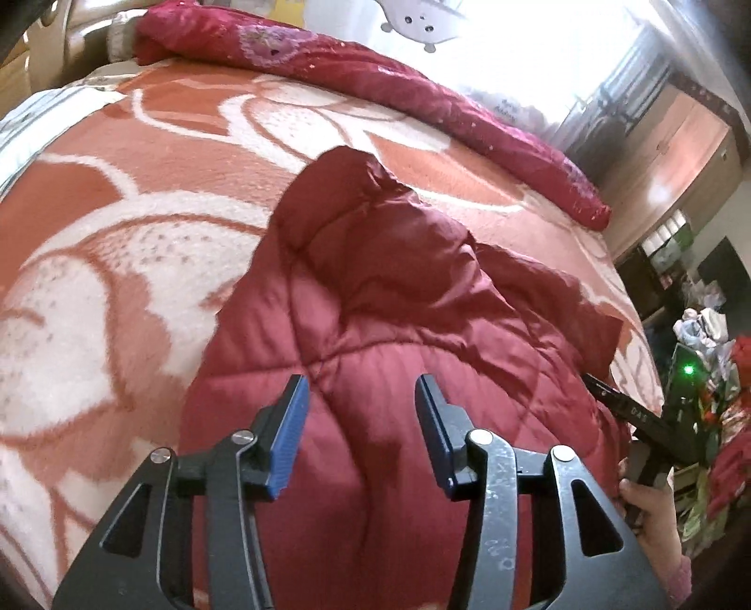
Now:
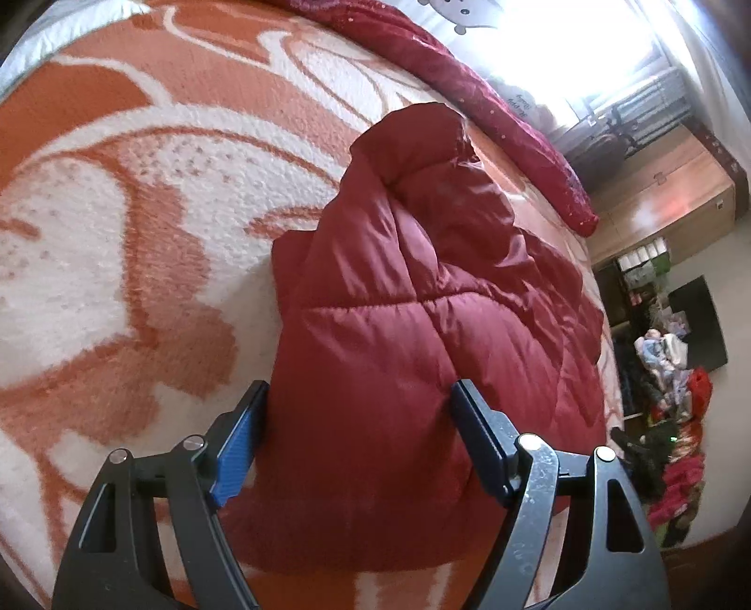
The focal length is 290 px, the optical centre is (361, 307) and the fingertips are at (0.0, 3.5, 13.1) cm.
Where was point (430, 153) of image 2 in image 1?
[331, 203]
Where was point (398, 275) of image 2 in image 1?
[275, 345]
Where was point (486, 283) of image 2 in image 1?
[414, 329]
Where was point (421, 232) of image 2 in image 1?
[319, 294]
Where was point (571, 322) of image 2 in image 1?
[552, 341]
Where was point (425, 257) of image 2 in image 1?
[314, 321]
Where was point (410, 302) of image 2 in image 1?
[290, 368]
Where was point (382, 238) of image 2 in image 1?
[265, 311]
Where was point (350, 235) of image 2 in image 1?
[236, 312]
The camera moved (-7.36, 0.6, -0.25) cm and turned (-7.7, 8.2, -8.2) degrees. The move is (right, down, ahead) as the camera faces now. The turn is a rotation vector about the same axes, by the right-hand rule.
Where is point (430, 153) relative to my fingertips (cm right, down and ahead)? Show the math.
Same point in image 1: (331, 203)
Lens distortion: noticeable, but triangulation still works here
Corrected for the turn = (331, 203) rotated by (7.7, -8.2, 8.2) degrees = (305, 147)
Disparity in x = 305 - 430 = -125 px
Pixels from centre = 305 - 361 = -56 px
Depth = (focal length * move right - pixels from centre * move ahead) / disparity = (290 * (-7.36) - (-56) * (-0.25)) / (-125) = (-2134.4 - 14) / (-125) = -2148.4 / (-125) = 17.2 cm
Right of the camera ~ 4.6 cm
Down from the camera ~ -10.5 cm
From the fingertips = (right, down, depth) - fingertips = (4.6, -10.5, 17.2) - (0.0, 3.5, 13.1) = (4.6, -14.0, 4.1) cm
Between the fingers? no
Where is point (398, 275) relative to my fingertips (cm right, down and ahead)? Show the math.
Same point in image 1: (275, 345)
Lens distortion: small
Corrected for the turn = (275, 345) rotated by (7.7, -8.2, 8.2) degrees = (226, 291)
Disparity in x = 226 - 398 = -172 px
Pixels from centre = 226 - 361 = -135 px
Depth = (focal length * move right - pixels from centre * move ahead) / disparity = (290 * (-7.36) - (-135) * (-0.25)) / (-172) = (-2134.4 - 33.75) / (-172) = -2168.15 / (-172) = 12.6 cm
Right of the camera = (x - centre x) * depth / focal length = (398 - 361) * 12.6 / 290 = 1.6 cm
Down from the camera = (y - centre y) * depth / focal length = (275 - 307) * 12.6 / 290 = -1.4 cm
From the fingertips = (right, down, depth) - fingertips = (1.6, -1.4, 12.6) - (0.0, 3.5, 13.1) = (1.6, -4.9, -0.5) cm
Between the fingers? no
